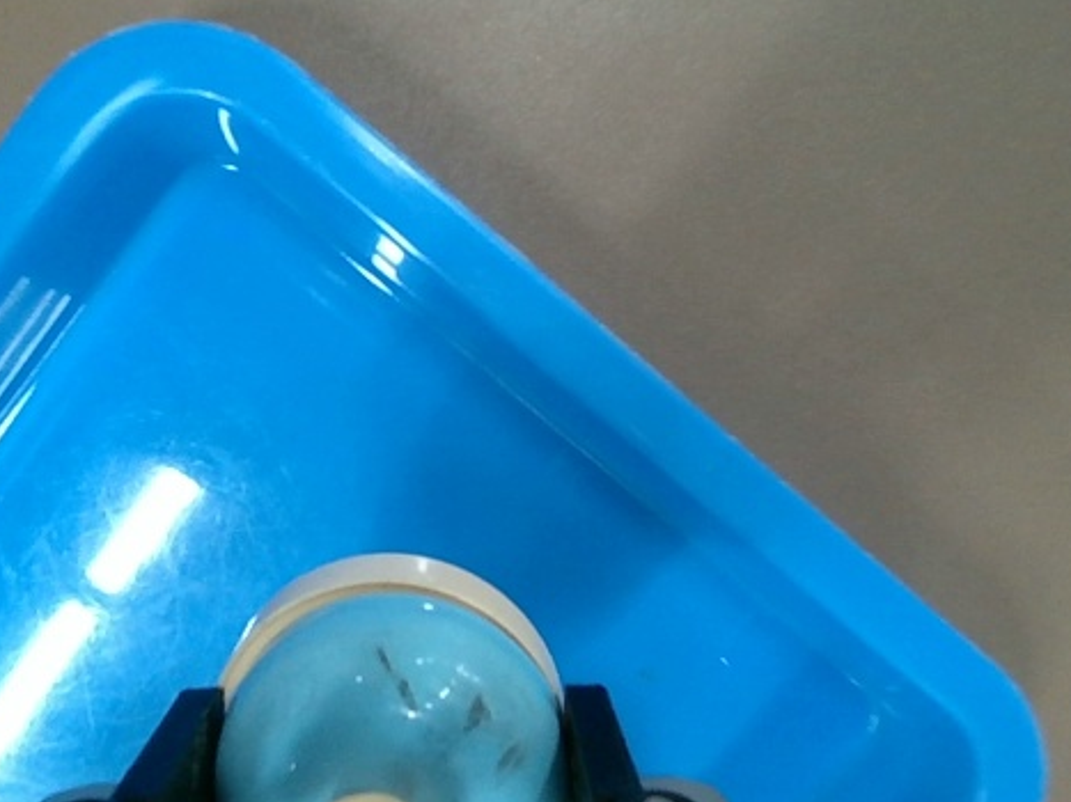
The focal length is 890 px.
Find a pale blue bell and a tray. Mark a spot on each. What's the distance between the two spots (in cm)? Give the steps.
Pale blue bell: pixel (391, 732), depth: about 13.0 cm
Tray: pixel (58, 443), depth: about 21.4 cm
Gap in the image plane: about 9.4 cm
Depth gap = 21.4 - 13.0 = 8.4 cm
Total distance = sqrt(gap in the image plane^2 + depth gap^2) = sqrt(9.4^2 + 8.4^2) = 12.6 cm
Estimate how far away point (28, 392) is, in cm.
21.1
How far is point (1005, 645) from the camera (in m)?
0.221
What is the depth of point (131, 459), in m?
0.214
